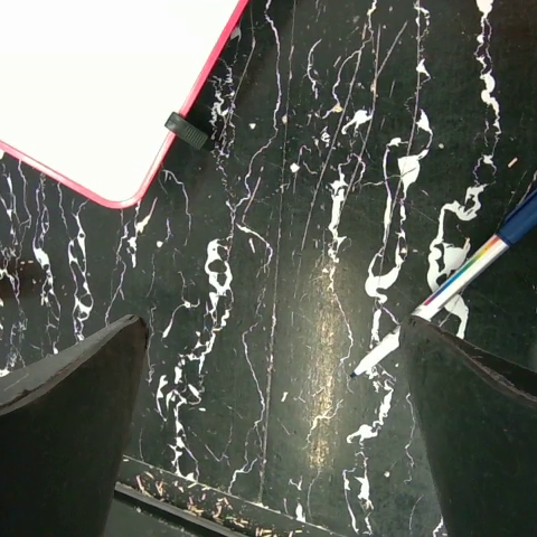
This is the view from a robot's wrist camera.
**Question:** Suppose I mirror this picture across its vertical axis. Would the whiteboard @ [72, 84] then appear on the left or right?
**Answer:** right

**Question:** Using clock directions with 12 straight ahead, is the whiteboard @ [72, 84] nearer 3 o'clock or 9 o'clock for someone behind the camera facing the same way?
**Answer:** 9 o'clock

